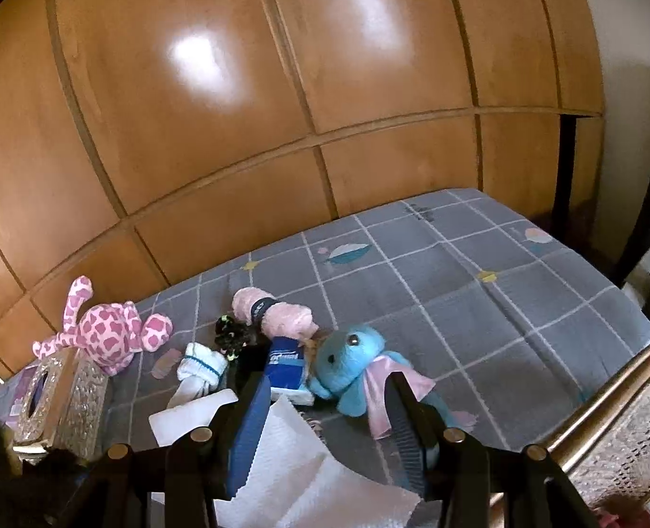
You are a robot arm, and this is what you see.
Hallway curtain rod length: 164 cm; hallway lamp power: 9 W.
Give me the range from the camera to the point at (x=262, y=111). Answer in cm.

45.9 centimetres

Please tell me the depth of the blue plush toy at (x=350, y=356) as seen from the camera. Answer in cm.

23.2 centimetres

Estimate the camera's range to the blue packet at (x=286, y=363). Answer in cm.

27.7 centimetres

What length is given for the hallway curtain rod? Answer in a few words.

164 cm

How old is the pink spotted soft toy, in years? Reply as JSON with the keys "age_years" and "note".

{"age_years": null, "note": "The toy's age can't be told from a photo."}

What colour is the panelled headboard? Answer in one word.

Brown

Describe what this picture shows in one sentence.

Two dark gripper fingers reach over a bed with a checked cover, where soft toys, rolled cloths, a small packet, white tissue and an ornate box lie near a padded headboard.

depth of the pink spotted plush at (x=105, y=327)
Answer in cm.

31.8 centimetres

